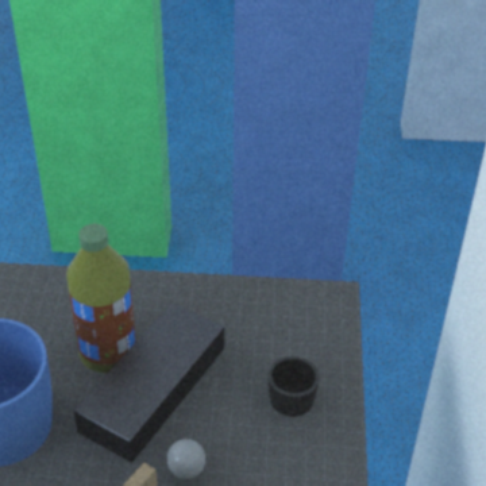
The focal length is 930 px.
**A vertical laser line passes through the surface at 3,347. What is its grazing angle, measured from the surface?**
3°

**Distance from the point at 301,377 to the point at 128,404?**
19.9 cm

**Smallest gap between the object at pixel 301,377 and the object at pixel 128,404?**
7.4 cm

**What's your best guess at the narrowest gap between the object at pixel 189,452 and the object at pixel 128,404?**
3.4 cm

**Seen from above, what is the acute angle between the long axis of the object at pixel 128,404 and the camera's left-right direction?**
59°

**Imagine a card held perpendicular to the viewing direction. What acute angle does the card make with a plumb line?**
43°

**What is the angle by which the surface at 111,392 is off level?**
0°

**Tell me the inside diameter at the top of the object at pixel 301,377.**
4.8 cm

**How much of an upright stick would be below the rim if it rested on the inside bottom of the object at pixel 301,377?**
3.3 cm

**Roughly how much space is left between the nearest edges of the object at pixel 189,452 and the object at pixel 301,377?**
10.1 cm

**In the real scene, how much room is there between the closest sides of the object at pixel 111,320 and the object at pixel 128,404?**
0.9 cm

